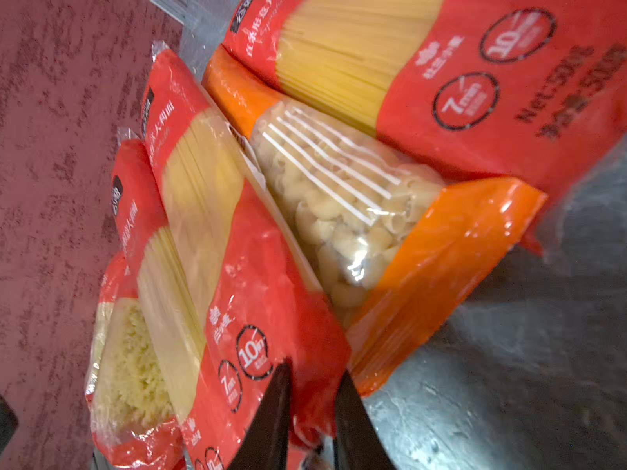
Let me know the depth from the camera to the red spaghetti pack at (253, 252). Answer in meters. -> about 0.108 meters
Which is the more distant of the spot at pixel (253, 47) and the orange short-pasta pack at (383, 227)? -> the spot at pixel (253, 47)
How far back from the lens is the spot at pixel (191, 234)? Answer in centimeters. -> about 14.9 centimeters
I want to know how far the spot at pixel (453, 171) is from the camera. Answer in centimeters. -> about 9.2 centimeters
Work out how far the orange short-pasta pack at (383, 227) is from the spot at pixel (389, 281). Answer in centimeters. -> about 1.8 centimeters
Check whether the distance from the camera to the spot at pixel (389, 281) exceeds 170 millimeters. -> no
